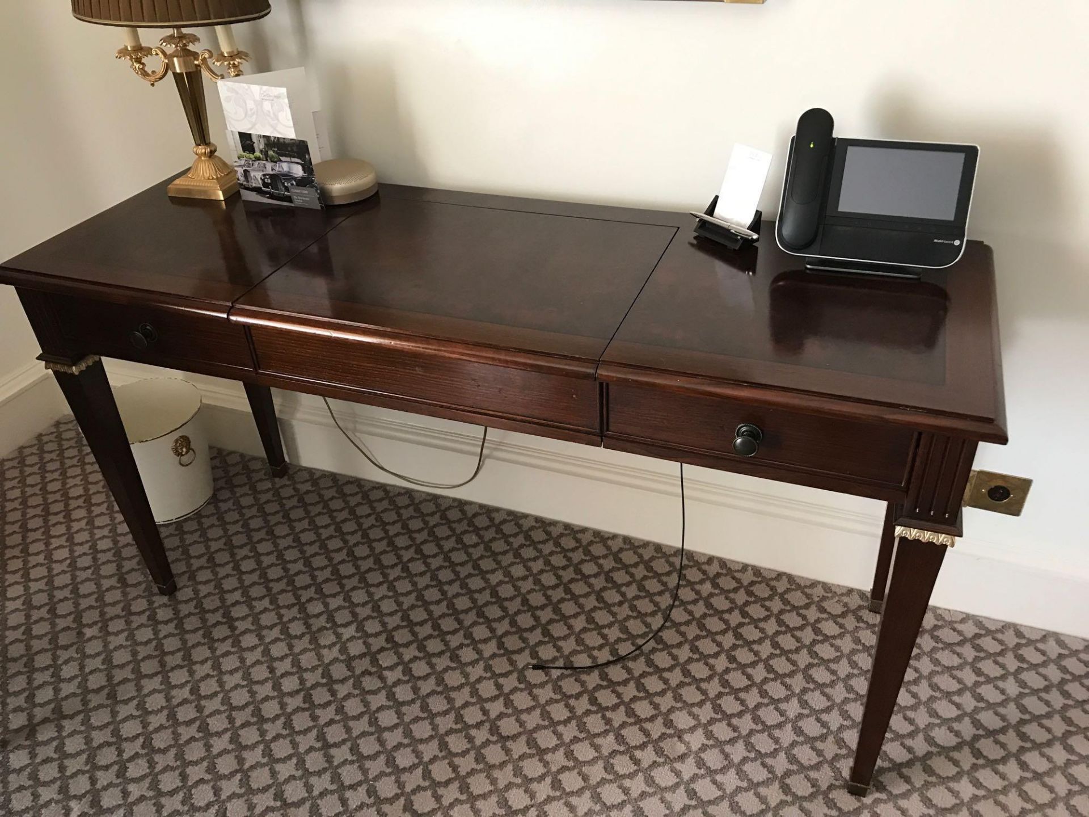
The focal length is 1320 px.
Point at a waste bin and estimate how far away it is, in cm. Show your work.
Pixel: (168, 443)
Opposite edges: (150, 379), (186, 516)
Span in the image = sqrt((186 - 150)**2 + (516 - 379)**2) = 142 px
Physical span ~ 26.2 cm
Depth = focal length * physical span / span in the image = 1320 * 26.2 / 142 = 243.5 cm
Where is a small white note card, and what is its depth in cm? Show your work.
Pixel: (743, 185)
Opposite edges: (731, 223), (754, 147)
Span in the image = sqrt((754 - 731)**2 + (223 - 147)**2) = 79 px
Physical span ~ 11.3 cm
Depth = focal length * physical span / span in the image = 1320 * 11.3 / 79 = 188.8 cm
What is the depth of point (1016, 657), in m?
2.130
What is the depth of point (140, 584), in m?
2.352
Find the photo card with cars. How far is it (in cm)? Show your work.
Pixel: (273, 136)
Opposite edges: (258, 74), (291, 205)
Span in the image = sqrt((291 - 258)**2 + (205 - 74)**2) = 135 px
Physical span ~ 20.5 cm
Depth = focal length * physical span / span in the image = 1320 * 20.5 / 135 = 200.4 cm
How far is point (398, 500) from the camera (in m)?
2.523
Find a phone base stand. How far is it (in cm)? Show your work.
Pixel: (861, 268)
Opposite edges: (806, 264), (921, 273)
Span in the image = sqrt((921 - 806)**2 + (273 - 264)**2) = 115 px
Physical span ~ 15.9 cm
Depth = focal length * physical span / span in the image = 1320 * 15.9 / 115 = 182.5 cm
